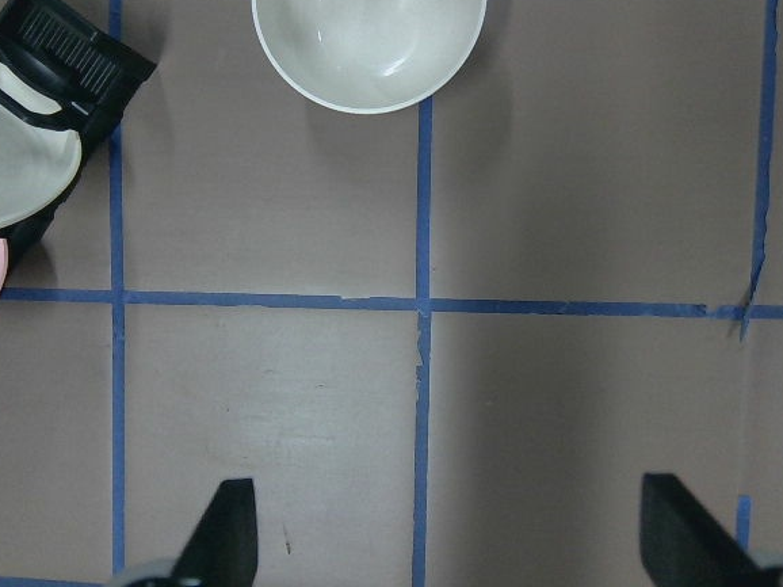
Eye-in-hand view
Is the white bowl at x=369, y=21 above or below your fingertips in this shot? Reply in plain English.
In the shot, the white bowl at x=369, y=21 is above the fingertips.

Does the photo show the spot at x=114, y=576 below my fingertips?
Yes.

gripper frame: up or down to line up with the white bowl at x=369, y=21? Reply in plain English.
To aim directly at the white bowl at x=369, y=21, the end effector must shift, in its own frame, up.

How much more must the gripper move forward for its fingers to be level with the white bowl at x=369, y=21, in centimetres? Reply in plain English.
The axial distance from the jaws to the white bowl at x=369, y=21 is 31.8 cm.

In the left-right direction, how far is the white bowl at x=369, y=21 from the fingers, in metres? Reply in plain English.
In the left-right direction, the white bowl at x=369, y=21 is displaced from the claw by 0.034 m to the left.

